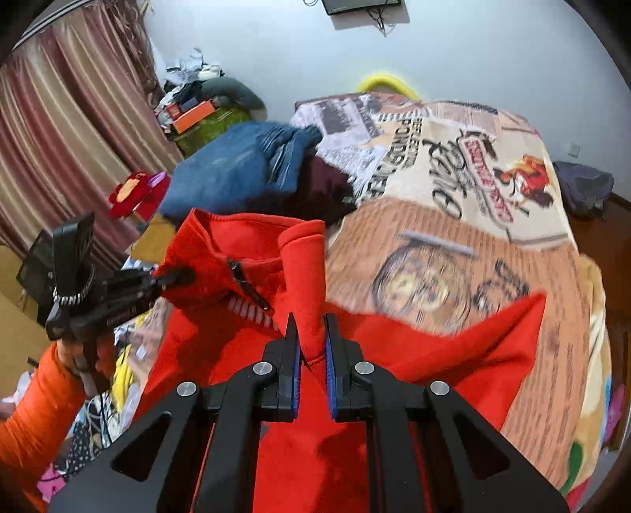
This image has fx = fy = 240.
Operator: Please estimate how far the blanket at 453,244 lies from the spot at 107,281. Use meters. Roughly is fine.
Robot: Straight line: 0.44 m.
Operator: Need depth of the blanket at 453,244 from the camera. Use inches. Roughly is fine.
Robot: It's about 12 in away.
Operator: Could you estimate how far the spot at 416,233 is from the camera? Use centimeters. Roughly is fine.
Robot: 32 cm from the camera.
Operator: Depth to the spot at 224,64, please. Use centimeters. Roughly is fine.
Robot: Roughly 122 cm from the viewpoint.
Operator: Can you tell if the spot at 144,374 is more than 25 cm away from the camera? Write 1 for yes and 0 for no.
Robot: 1
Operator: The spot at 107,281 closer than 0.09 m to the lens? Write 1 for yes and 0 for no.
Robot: 0
